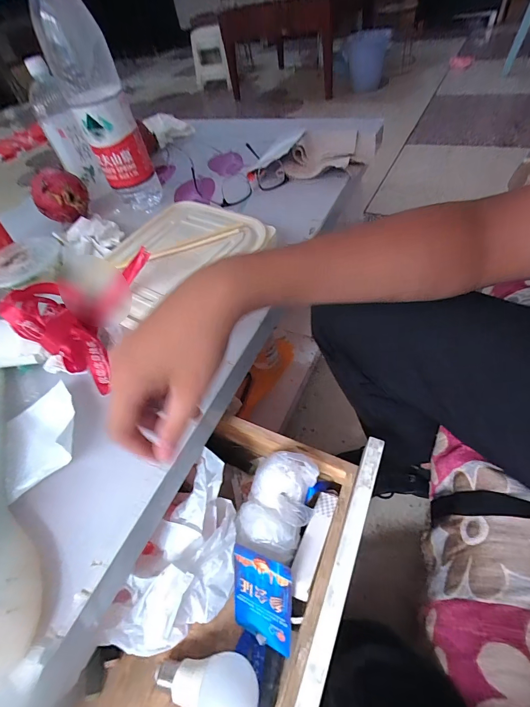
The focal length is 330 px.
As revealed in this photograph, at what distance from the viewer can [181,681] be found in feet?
1.01

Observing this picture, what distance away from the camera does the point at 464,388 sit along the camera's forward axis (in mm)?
331

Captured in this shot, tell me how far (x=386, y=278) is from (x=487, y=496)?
30.0 centimetres

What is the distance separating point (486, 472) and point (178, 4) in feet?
7.84

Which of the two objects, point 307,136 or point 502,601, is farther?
point 307,136

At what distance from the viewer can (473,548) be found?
0.36 metres

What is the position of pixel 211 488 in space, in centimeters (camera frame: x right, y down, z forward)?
(-5.7, 14.3, 34.8)

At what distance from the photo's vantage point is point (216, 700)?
0.30m

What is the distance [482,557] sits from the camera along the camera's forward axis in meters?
0.35

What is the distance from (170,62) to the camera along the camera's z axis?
6.520 feet

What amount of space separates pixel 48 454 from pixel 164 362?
0.663 ft

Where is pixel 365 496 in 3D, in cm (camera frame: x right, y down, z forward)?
(10.0, 14.2, 32.9)

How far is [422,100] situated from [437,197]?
41.22 inches

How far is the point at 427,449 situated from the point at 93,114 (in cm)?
68.5

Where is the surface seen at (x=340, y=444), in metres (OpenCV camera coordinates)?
(0.166, 0.201, 0.727)

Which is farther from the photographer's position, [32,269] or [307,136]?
[307,136]

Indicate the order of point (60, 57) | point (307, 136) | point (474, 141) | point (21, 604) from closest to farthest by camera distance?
point (21, 604)
point (60, 57)
point (307, 136)
point (474, 141)

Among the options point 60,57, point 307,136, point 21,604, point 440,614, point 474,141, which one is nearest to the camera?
point 21,604

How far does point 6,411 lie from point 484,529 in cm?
54.3

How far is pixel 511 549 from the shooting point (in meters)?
0.34

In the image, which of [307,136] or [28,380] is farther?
[307,136]

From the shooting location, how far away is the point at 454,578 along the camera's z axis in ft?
1.21

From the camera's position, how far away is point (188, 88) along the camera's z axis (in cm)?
205.6
